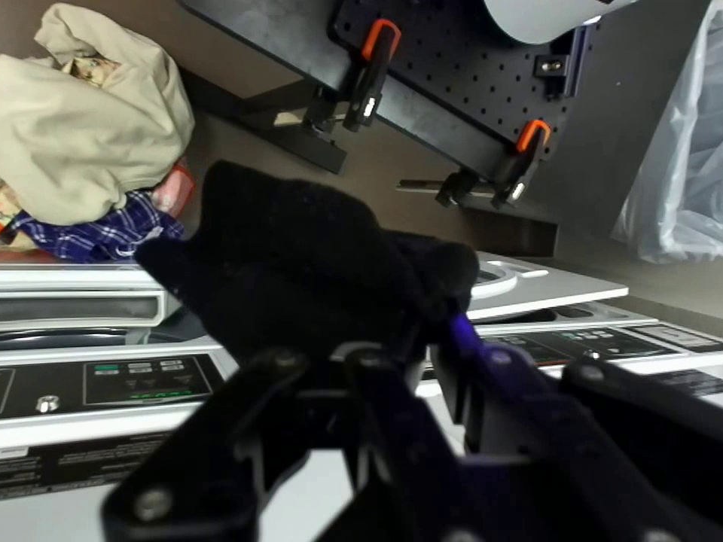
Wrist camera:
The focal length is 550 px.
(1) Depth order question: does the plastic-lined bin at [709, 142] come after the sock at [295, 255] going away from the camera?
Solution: yes
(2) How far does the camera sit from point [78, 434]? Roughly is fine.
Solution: 0.44 meters
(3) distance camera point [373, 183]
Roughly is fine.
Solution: 1.63 meters
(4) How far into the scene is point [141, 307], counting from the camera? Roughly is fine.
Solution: 1.08 meters
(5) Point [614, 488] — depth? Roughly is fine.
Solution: 0.08 meters
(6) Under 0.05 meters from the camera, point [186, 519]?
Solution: no
